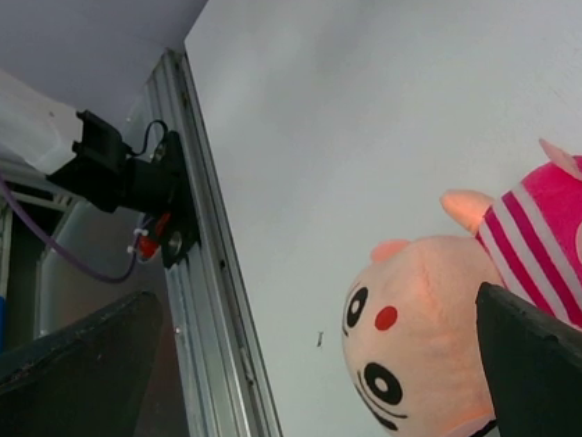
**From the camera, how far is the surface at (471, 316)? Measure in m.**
0.234

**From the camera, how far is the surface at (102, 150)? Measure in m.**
0.618

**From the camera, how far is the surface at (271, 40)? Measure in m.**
0.618

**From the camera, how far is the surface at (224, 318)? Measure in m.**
0.542

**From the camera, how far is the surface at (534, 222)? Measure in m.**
0.232

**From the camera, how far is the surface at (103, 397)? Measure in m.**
0.115

